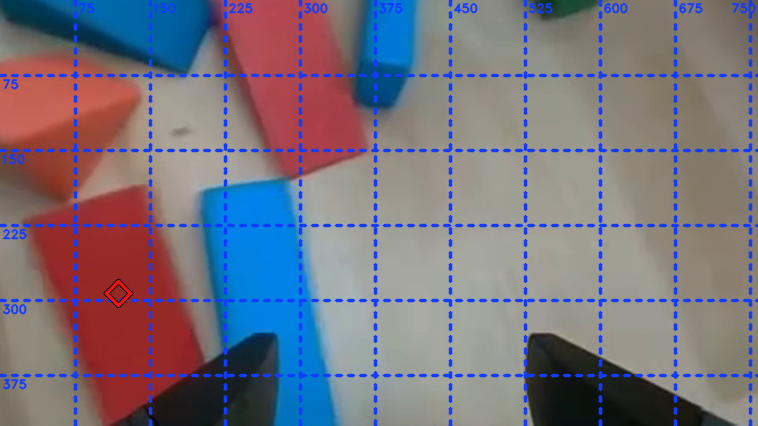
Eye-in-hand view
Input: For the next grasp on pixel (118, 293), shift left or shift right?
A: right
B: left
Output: B
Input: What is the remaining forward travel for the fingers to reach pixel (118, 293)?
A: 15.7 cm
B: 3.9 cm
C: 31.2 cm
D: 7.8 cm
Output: B
